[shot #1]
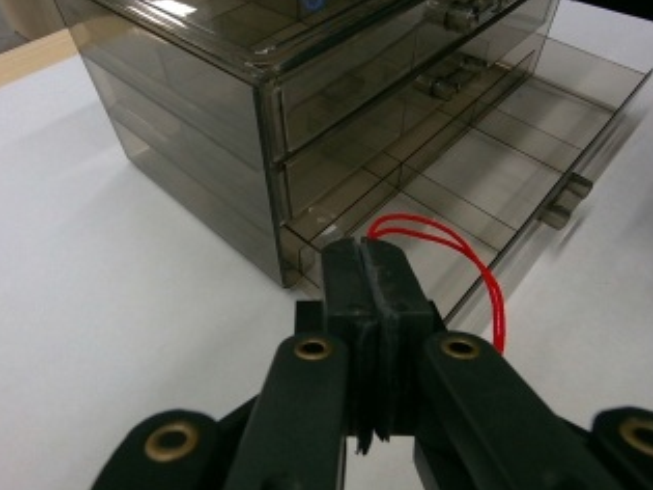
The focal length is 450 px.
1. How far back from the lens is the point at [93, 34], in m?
0.183
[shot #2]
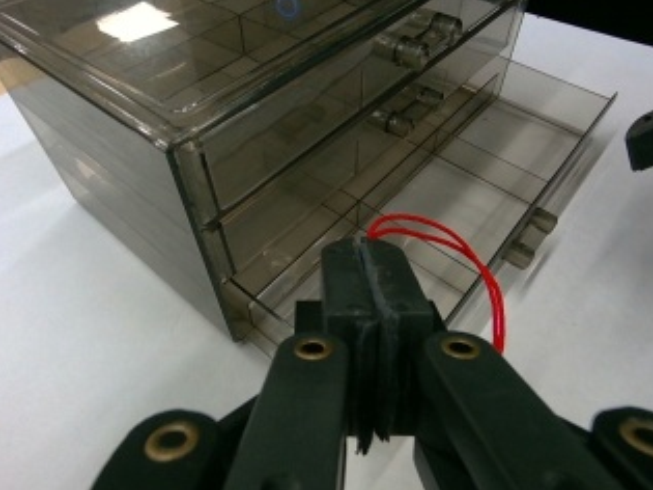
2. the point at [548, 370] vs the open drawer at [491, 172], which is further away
open drawer at [491, 172]
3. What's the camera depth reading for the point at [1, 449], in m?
0.166
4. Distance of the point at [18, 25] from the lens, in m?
0.156
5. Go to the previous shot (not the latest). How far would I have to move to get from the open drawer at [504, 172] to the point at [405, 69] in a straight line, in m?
0.101
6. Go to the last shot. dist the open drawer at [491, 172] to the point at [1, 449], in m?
0.263
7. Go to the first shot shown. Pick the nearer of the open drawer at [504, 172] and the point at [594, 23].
open drawer at [504, 172]
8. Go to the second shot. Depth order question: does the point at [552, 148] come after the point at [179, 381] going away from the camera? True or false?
true
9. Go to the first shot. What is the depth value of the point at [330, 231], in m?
0.208
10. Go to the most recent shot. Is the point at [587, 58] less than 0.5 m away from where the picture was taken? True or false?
true
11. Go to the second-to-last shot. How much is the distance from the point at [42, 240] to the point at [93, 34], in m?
0.107
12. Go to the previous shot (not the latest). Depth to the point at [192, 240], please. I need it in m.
0.226
